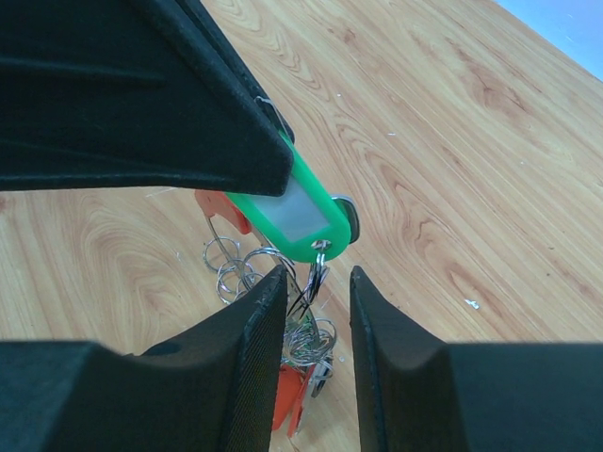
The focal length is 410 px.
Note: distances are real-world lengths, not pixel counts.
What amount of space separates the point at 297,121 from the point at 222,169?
10.83 inches

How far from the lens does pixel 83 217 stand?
286mm

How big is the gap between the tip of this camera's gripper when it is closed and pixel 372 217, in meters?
0.17

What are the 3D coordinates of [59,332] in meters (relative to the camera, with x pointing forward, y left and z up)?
(0.245, 0.139, -0.062)

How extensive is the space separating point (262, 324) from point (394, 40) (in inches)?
16.79

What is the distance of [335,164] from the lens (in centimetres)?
33.5

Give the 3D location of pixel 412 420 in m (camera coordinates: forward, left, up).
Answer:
(0.048, -0.013, -0.023)

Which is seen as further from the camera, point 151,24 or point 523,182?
point 523,182

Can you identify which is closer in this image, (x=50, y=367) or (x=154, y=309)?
(x=50, y=367)

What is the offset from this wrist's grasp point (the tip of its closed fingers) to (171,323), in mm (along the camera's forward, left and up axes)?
(104, 84, -41)

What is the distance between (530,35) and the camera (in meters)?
0.48

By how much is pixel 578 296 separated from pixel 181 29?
0.33 m

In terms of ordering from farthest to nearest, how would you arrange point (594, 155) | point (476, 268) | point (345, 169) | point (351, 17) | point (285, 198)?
point (351, 17) → point (594, 155) → point (345, 169) → point (476, 268) → point (285, 198)

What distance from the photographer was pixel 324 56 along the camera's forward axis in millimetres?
410

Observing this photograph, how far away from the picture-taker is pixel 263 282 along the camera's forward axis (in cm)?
12.9

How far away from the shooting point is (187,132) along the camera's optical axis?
8.6 cm

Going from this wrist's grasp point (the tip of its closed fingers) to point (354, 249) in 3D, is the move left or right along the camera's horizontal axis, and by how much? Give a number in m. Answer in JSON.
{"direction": "right", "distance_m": 0.033}

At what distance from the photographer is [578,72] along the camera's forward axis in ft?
1.48

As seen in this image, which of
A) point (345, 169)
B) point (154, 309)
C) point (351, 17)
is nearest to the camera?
point (154, 309)

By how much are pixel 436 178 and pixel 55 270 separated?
11.34 inches

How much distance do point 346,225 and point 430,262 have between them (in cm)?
20.2

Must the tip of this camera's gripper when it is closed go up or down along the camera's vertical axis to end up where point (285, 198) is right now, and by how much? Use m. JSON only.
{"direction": "up", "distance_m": 0.026}

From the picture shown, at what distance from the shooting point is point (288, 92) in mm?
375

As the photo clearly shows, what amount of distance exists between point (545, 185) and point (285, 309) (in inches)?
12.45

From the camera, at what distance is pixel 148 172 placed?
90 mm

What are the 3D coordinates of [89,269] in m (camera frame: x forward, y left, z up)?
(0.267, 0.134, -0.028)

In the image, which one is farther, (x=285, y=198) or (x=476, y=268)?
(x=476, y=268)
